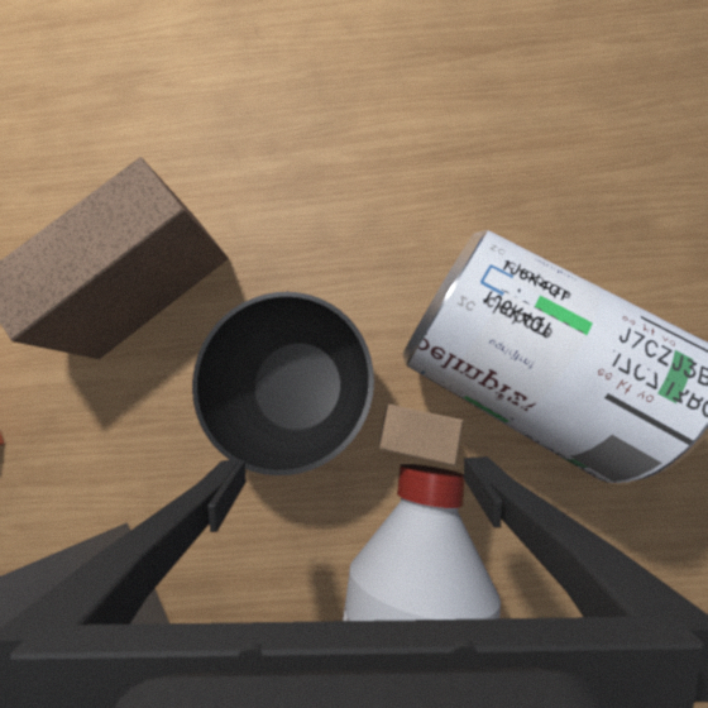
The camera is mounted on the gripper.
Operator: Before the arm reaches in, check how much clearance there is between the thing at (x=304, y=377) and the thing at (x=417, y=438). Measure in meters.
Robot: 0.008 m
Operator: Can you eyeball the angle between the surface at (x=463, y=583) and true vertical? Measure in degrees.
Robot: 48 deg
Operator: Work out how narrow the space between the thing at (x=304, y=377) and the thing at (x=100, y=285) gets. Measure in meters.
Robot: 0.047 m
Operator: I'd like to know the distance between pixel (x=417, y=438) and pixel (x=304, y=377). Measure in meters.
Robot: 0.082 m
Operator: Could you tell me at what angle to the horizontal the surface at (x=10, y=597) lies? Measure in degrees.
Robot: 90 deg
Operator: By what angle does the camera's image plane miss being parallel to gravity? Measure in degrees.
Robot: 80 deg
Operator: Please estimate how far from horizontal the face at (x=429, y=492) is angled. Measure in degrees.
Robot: 11 deg
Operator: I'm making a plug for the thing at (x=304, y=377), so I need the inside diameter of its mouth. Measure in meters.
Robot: 0.084 m
